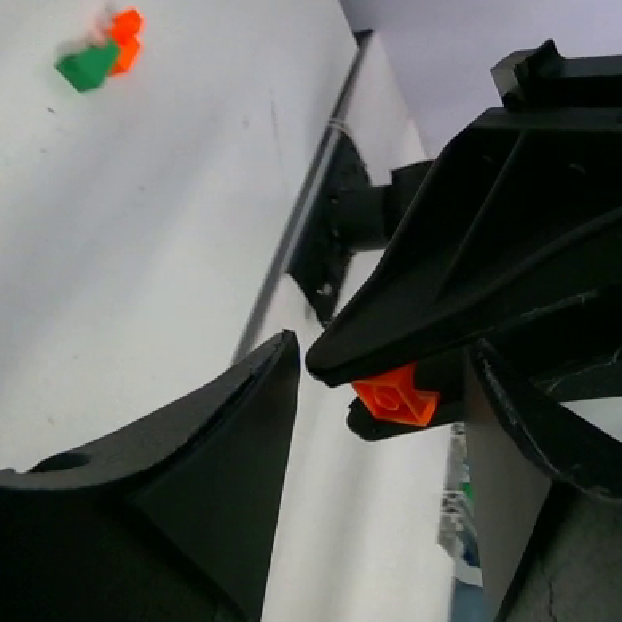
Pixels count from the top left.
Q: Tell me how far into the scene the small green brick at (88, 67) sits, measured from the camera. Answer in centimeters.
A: about 33.5 centimeters
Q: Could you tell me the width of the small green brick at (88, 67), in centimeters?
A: about 2.0 centimeters
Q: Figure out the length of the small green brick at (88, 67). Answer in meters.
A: about 0.031 meters
